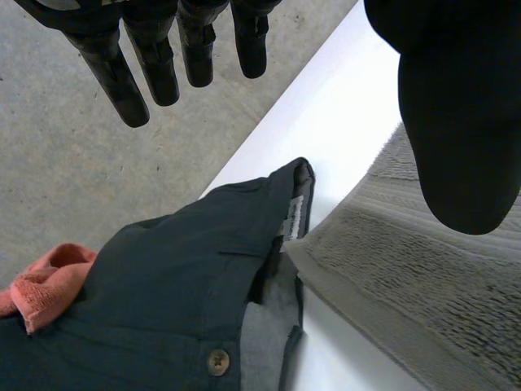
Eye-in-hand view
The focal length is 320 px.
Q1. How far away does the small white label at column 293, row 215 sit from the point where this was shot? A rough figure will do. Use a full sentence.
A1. The range from the camera to the small white label at column 293, row 215 is 32 centimetres.

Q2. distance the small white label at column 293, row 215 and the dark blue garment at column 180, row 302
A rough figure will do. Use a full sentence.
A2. From the small white label at column 293, row 215 to the dark blue garment at column 180, row 302 it is 13 centimetres.

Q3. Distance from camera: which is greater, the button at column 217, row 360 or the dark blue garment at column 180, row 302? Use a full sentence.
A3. Comparing how far the button at column 217, row 360 and the dark blue garment at column 180, row 302 are from the camera, the farther is the dark blue garment.

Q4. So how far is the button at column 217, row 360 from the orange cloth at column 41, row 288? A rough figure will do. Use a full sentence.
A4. A string stretched from the button at column 217, row 360 to the orange cloth at column 41, row 288 would measure 17 centimetres.

